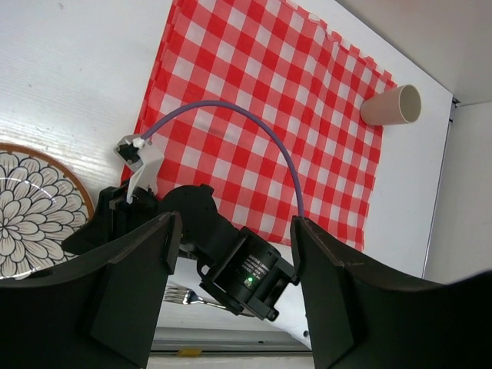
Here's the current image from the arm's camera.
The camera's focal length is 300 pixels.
[request] If we only count the gripper's forward direction, how far is the plate at (44, 203) from the fingertips? Round it. Say it as you would aloud.
[reply] fifteen centimetres
[request] Operator check: the plate at (44, 203) left or right of TCP?
[reply] left
[request] The fork at (180, 295): still ahead of the fingertips after they advance 4 centimetres in the direction they face?
[reply] yep
[request] Compute the lateral displacement of the fork at (180, 295) from the center of the fingertips. Round it. Say it as you would aloud.
[reply] left: ten centimetres
